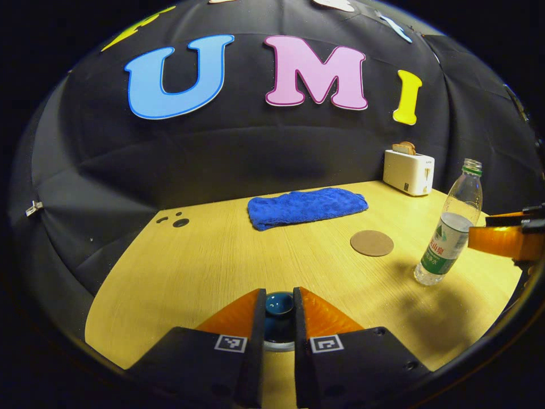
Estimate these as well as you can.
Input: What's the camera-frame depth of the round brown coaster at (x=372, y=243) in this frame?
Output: 328 millimeters
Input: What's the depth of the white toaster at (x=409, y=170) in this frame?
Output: 493 millimeters
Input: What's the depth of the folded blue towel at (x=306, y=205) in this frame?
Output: 501 millimeters
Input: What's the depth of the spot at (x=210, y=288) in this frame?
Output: 258 millimeters
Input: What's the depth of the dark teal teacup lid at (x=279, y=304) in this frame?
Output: 115 millimeters
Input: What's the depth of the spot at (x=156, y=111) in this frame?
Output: 360 millimeters
